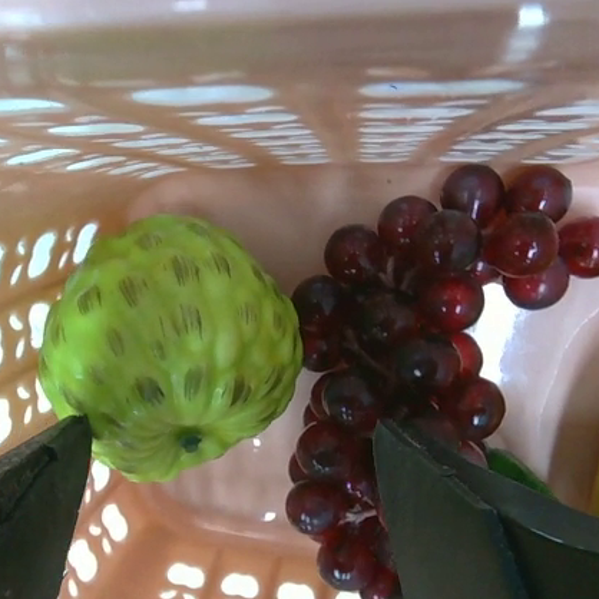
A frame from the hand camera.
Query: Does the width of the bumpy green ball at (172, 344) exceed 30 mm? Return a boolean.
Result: true
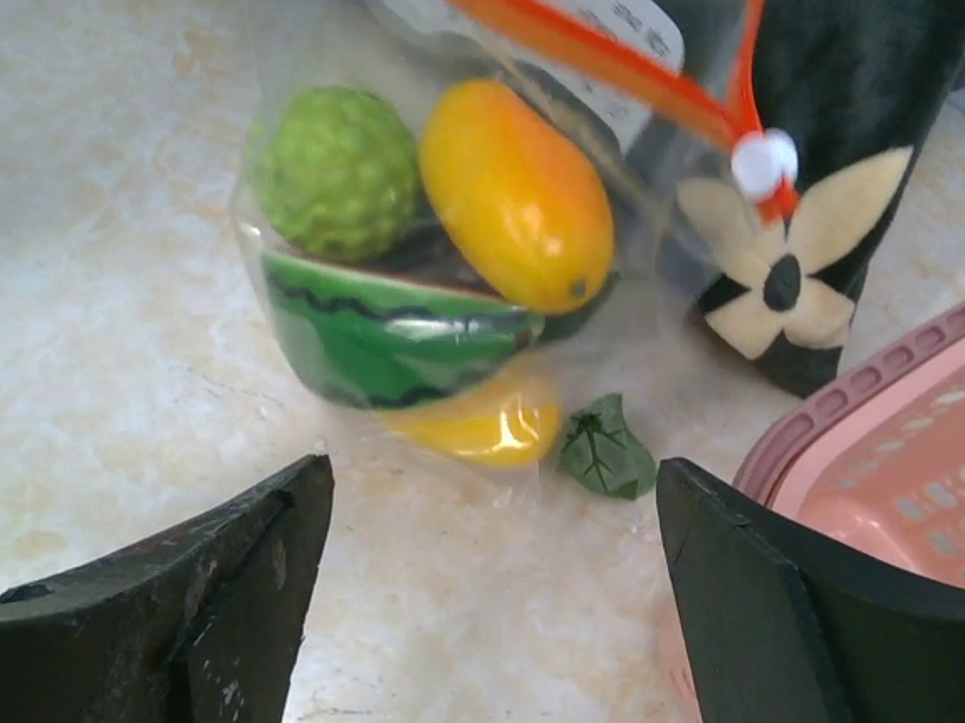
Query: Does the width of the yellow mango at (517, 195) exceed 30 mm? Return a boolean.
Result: true
